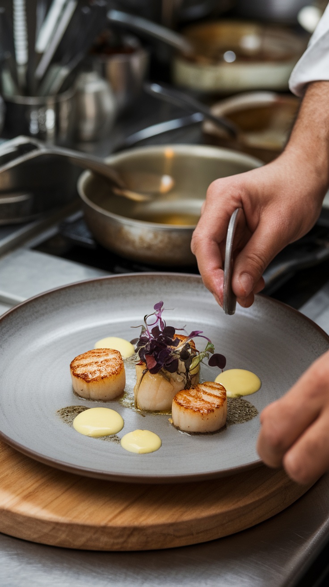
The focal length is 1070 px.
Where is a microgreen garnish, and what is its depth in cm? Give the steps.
Position in the image: (171, 346)
Opposite edges: (136, 326), (223, 368)
Apparent span = √((223 - 136)² + (368 - 326)²) = 97 px
Actual span ≈ 7.9 cm
Distance = focal length × actual span / apparent span = 1070 × 7.9 / 97 = 87.1 cm
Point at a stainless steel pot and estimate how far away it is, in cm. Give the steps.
Position in the image: (164, 210)
Opposite edges: (95, 238), (240, 153)
Apparent span = √((240 - 95)² + (238 - 153)²) = 168 px
Actual span ≈ 18.4 cm
Distance = focal length × actual span / apparent span = 1070 × 18.4 / 168 = 117.2 cm
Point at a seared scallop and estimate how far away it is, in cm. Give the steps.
Position in the image: (162, 384)
Opposite edges: (137, 406), (195, 353)
Apparent span = √((195 - 137)² + (406 - 353)²) = 79 px
Actual span ≈ 6.3 cm
Distance = focal length × actual span / apparent span = 1070 × 6.3 / 79 = 85.3 cm
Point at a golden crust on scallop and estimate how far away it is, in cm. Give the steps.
Position in the image: (201, 397)
Opposite edges: (173, 401), (225, 395)
Apparent span = √((225 - 173)² + (401 - 395)²) = 52 px
Actual span ≈ 4.2 cm
Distance = focal length × actual span / apparent span = 1070 × 4.2 / 52 = 86.4 cm
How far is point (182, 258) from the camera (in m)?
1.041
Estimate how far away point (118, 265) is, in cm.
109.6
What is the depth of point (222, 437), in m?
0.826
